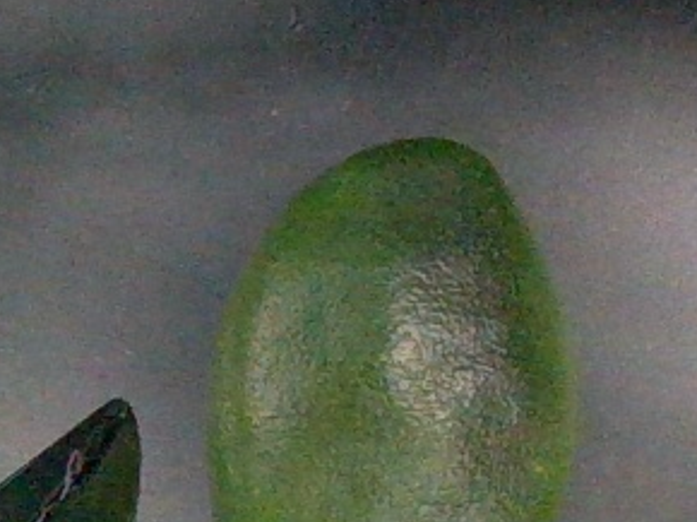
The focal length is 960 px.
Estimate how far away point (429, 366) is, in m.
0.129
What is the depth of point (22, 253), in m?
0.194
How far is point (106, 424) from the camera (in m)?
0.092
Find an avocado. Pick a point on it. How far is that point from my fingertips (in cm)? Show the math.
Where the fingertips would meet: pixel (527, 443), depth ≈ 10.0 cm
Avocado: pixel (392, 460), depth ≈ 12.7 cm
Ahead = object depth - fingertip depth = 12.7 - 10.0 = 2.7 cm
Right of the fingertips ≈ -1.6 cm
Down from the fingertips ≈ 0.8 cm
Straight-line distance = √(ahead² + right² + down²) = √(2.7² + (-1.6)² + 0.8²) = 3.2 cm
